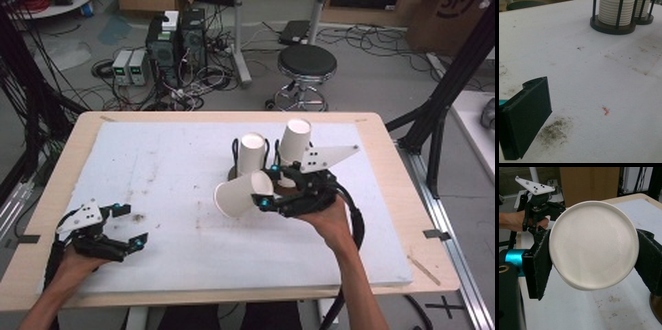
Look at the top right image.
Measured from the camera, pixel (588, 11) sits behind the holders at (613, 26) by 12.0 centimetres.
Along the camera's viewing axis, pixel (583, 155) is 12.1 centimetres out.
Pixel (506, 82) lies at roughly 19.2 centimetres from the camera.
